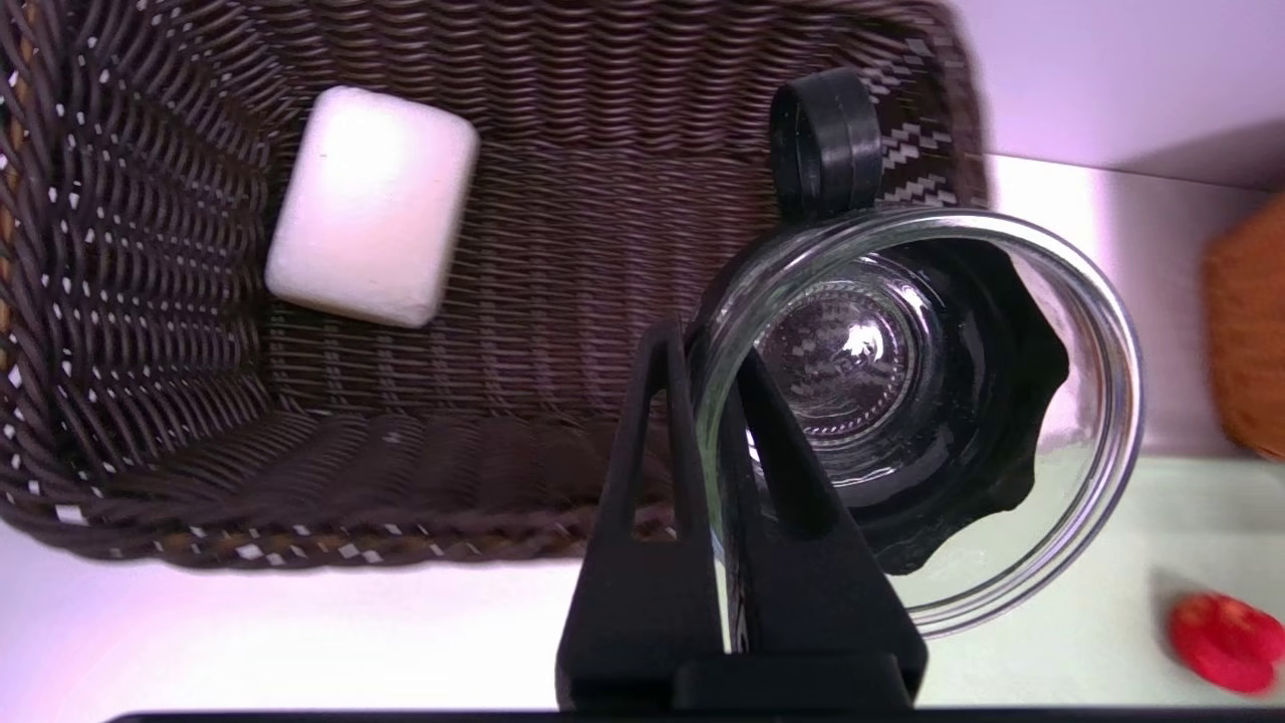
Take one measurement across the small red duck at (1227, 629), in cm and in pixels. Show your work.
Actual size: about 4.5 cm
Edges: (1207, 682), (1240, 600)
Apparent size = sqrt((1240 - 1207)^2 + (682 - 600)^2) = 88 px
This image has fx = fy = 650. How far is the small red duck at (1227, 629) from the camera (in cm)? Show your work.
Distance from the camera = focal length * actual size / apparent size = 650 * 4.5 / 88 = 33.2 cm
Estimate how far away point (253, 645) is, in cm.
25.3
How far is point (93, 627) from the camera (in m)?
0.243
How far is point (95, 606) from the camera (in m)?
0.244
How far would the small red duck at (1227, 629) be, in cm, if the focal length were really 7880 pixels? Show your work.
Distance from the camera = focal length * actual size / apparent size = 7880 * 4.5 / 88 = 403.0 cm
